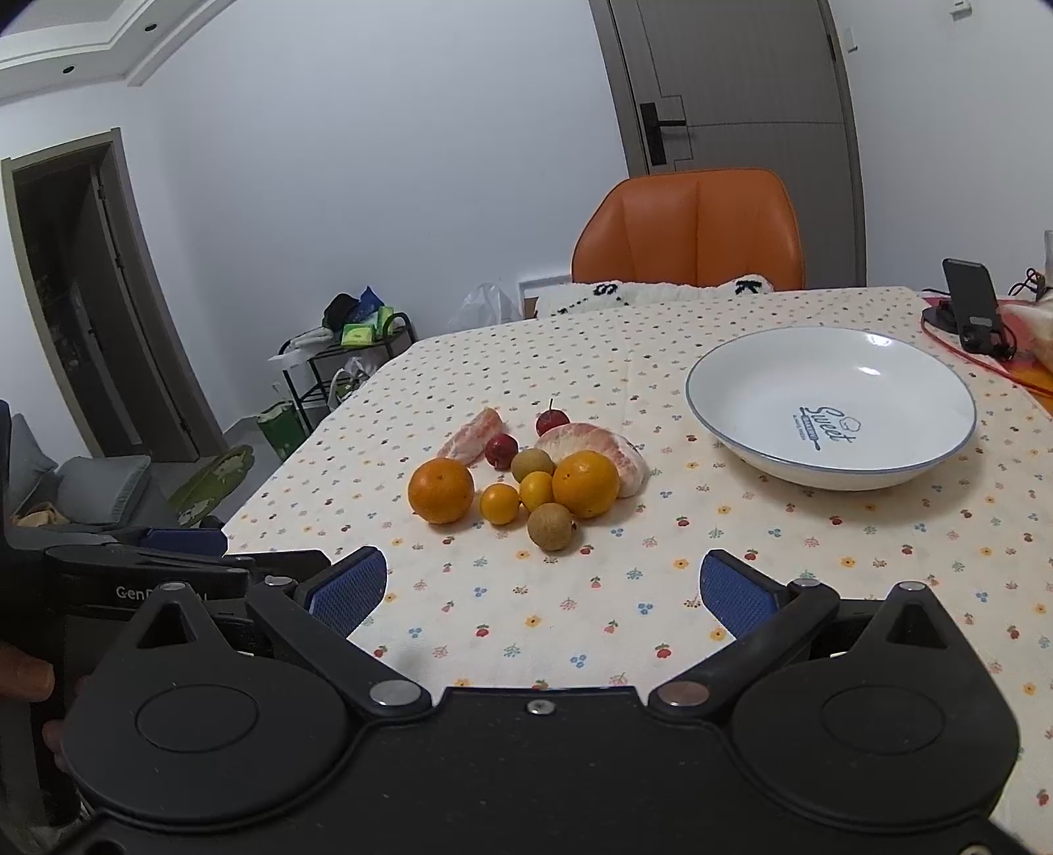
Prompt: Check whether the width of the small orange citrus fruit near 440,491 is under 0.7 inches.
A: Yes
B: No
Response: B

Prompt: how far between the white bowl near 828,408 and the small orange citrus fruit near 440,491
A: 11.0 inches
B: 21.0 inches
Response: A

